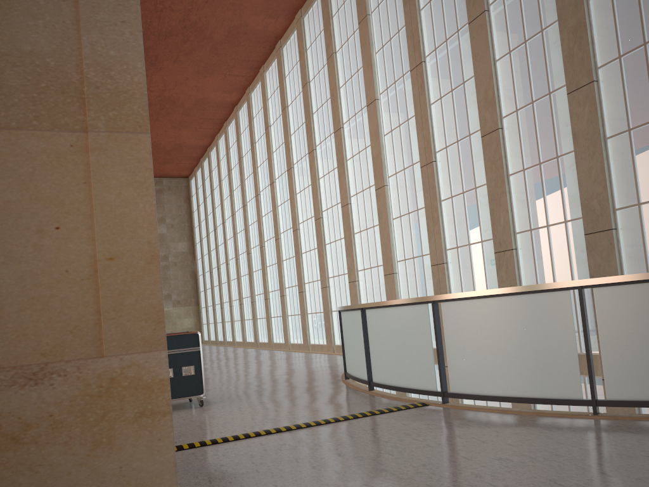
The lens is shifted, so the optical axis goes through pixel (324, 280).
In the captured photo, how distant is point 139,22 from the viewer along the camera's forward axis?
542 cm

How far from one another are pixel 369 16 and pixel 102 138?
20156mm

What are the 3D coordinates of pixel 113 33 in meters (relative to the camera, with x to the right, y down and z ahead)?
(-2.00, -2.33, 5.32)

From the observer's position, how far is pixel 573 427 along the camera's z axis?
266 inches

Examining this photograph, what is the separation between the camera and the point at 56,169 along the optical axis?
5043mm

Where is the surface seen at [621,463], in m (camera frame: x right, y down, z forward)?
(2.76, 1.71, 5.21)

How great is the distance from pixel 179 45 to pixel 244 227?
44.3 ft

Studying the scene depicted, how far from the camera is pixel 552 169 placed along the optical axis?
1458cm

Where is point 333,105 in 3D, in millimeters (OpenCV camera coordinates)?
(398, -8114, 26060)

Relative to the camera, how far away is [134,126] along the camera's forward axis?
17.4 ft

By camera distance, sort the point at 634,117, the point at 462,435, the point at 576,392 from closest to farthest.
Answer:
the point at 462,435
the point at 576,392
the point at 634,117

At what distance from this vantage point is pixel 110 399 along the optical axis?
502cm

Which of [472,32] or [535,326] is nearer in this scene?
[535,326]

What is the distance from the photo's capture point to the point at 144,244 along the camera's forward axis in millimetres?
5252

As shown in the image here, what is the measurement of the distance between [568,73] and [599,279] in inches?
343

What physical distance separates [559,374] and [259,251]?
3212 cm

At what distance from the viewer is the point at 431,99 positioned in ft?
63.1

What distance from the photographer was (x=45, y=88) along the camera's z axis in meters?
5.07

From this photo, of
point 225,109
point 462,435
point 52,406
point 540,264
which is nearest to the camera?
point 52,406

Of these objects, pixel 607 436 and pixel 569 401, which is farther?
pixel 569 401

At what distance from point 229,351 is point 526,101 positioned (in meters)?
21.7

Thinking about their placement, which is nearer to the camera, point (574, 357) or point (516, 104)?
point (574, 357)

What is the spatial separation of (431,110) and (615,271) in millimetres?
8997
